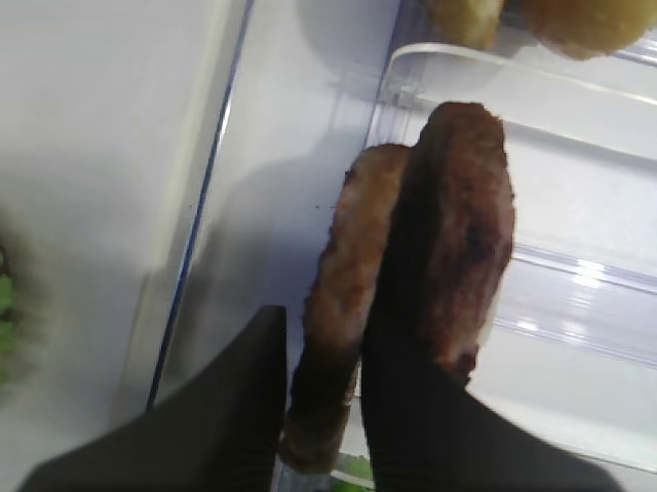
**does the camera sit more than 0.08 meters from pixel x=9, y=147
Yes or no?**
Yes.

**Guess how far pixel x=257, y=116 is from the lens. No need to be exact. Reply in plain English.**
About 0.20 meters.

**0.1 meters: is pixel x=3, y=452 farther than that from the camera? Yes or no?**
Yes.

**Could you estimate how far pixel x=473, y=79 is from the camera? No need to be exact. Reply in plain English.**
0.19 meters from the camera.

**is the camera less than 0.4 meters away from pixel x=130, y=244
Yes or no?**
Yes.

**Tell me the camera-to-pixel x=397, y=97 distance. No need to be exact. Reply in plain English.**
0.19 meters or so.

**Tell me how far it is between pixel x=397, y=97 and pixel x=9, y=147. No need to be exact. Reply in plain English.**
Somewhere around 0.15 meters.

